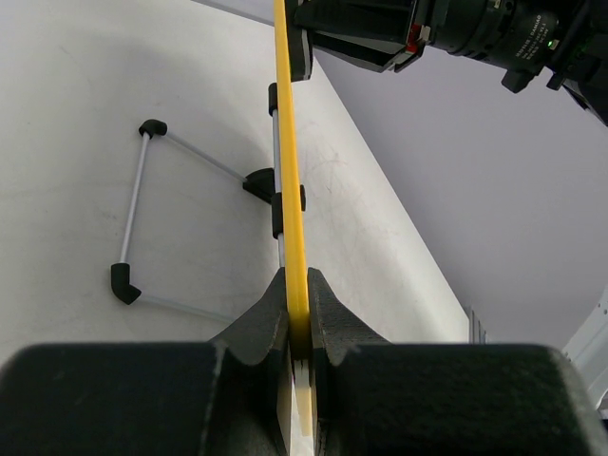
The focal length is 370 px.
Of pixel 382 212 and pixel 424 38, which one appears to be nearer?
pixel 424 38

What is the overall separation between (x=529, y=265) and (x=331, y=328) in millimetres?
829

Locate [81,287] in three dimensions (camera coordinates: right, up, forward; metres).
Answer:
(-0.131, -0.031, 0.214)

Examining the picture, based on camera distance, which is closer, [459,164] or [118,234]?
[118,234]

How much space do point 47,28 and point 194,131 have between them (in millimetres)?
129

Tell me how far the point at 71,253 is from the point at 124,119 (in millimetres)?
128

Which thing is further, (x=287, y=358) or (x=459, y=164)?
(x=459, y=164)

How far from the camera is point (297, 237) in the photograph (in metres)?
0.118

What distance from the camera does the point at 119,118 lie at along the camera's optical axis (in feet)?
0.952

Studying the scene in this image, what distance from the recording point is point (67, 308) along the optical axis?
8.03 inches

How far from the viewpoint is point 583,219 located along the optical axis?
2.326 feet

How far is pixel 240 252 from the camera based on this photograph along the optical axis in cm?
33.4

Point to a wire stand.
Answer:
[134, 206]

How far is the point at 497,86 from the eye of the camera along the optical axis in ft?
2.282

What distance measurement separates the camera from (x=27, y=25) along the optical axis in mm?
262

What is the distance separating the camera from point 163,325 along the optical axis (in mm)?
244

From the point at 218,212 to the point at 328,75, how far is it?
1.948ft

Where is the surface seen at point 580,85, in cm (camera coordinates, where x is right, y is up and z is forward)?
(21.4, 11.6, 28.8)
